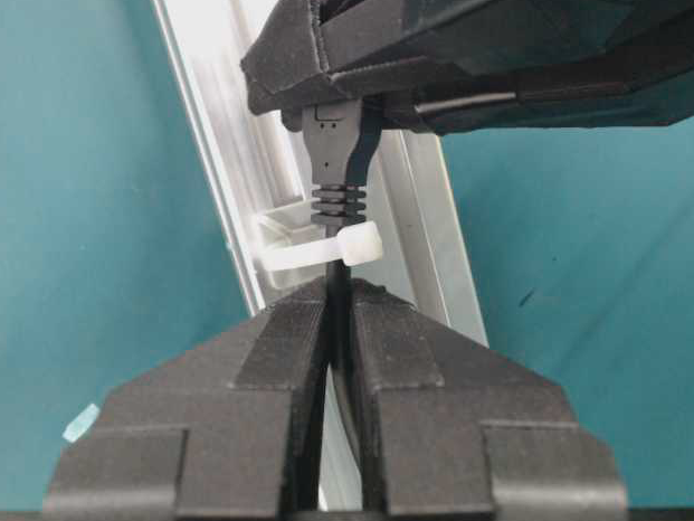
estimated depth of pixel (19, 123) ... 18.6 centimeters.
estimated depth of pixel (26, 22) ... 18.4 centimeters.
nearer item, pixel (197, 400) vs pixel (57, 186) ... Pixel (197, 400).
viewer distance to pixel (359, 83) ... 11.3 centimeters.
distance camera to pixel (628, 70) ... 10.5 centimeters.
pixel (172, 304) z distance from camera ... 20.4 centimeters.
